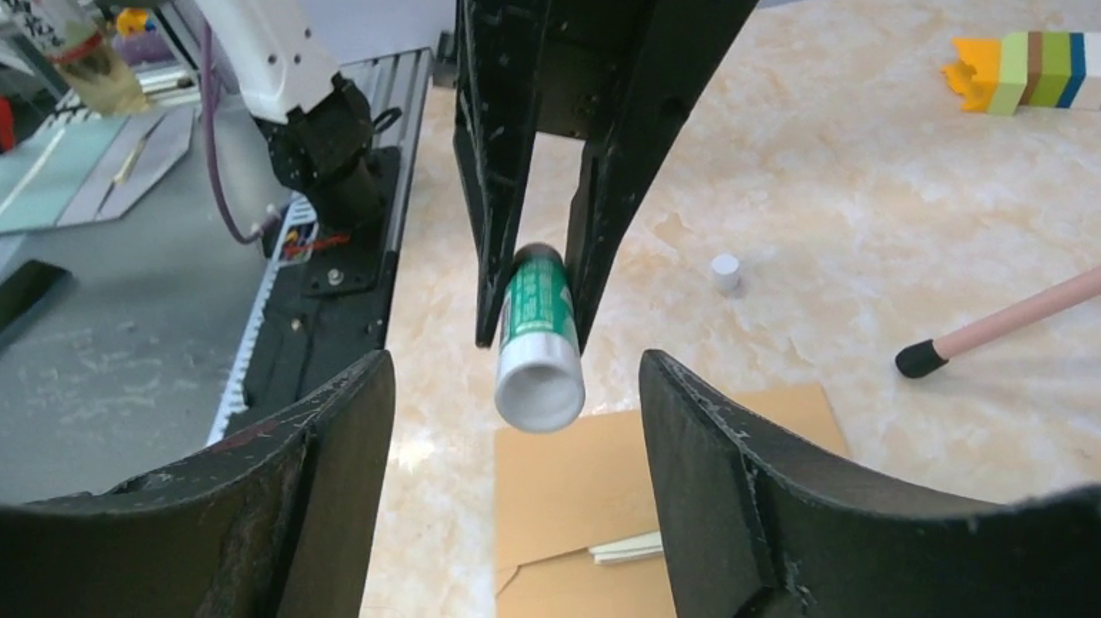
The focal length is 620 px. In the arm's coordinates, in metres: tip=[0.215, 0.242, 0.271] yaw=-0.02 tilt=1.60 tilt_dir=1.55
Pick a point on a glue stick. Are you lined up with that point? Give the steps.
Glue stick: at (540, 378)
Where the gripper would land if lowered straight down: (518, 364)
Gap right in the image ≈ 0.007 m
Gap up in the image ≈ -0.012 m
Image right, in the arm's axes = (cos(yaw), sin(yaw)) = (cos(-0.02), sin(-0.02)) = (1.000, -0.020)
Image up, in the arm's axes = (-sin(yaw), cos(yaw)) = (0.020, 1.000)
Move = gap right × image right + gap up × image up = 0.007 × (1.000, -0.020) + (-0.012) × (0.020, 1.000) = (0.007, -0.012) m
Goal = tip + move = (0.215, 0.242) + (0.007, -0.012) = (0.222, 0.230) m
Distance to move = √(0.007² + (-0.012)²) = 0.014 m
Lined up (within 0.02 m)? 0.014 < 0.02, so yes
